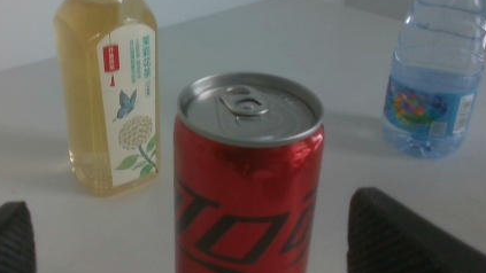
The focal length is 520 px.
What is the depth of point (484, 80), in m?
0.55
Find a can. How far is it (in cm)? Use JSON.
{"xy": [247, 194], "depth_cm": 17.2}
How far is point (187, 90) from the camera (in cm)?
20.0
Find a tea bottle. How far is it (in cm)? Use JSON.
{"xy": [106, 65], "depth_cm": 33.0}
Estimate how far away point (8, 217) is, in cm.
10.4
